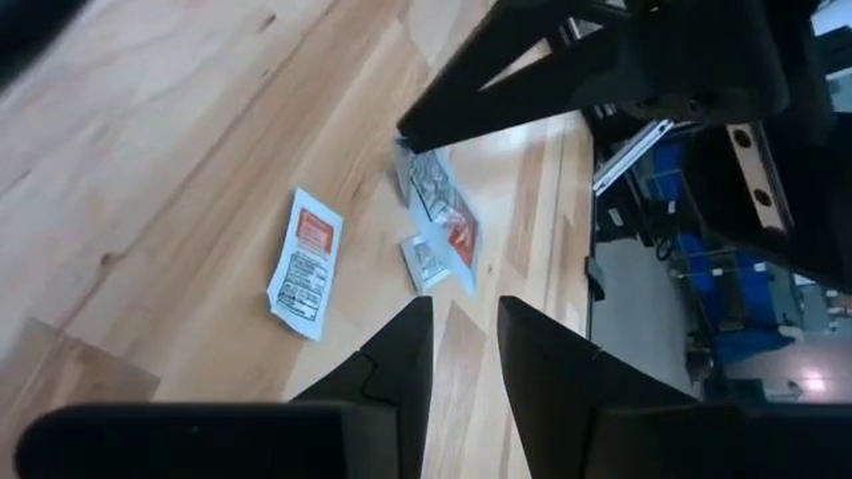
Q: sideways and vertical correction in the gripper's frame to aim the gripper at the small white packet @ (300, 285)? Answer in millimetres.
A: 67 mm left and 26 mm down.
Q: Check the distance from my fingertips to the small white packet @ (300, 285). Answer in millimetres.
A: 103 mm.
